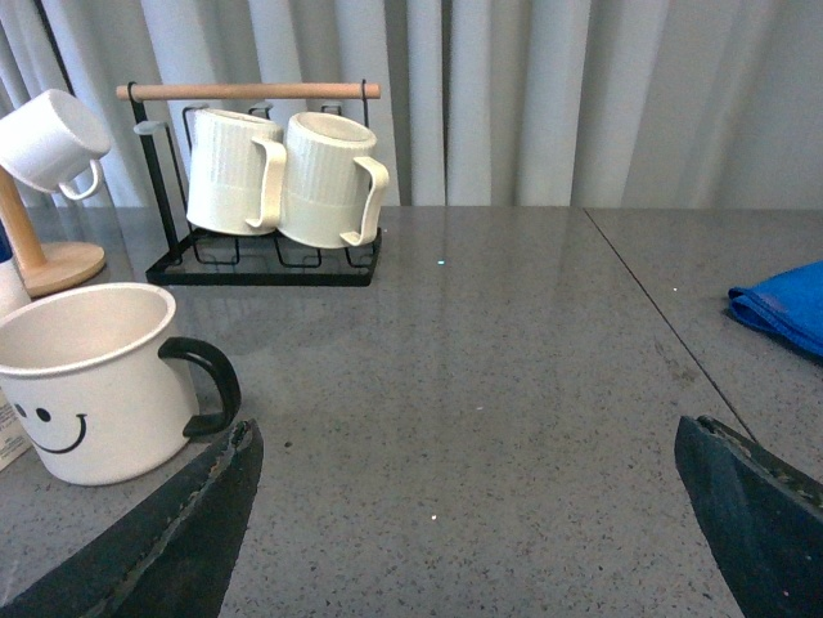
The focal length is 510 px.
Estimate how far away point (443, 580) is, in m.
0.239
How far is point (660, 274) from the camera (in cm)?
51.8
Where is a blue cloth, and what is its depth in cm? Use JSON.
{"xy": [785, 310], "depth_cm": 40.2}
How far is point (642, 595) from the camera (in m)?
0.231
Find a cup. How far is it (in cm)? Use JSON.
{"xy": [90, 379], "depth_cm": 24.8}
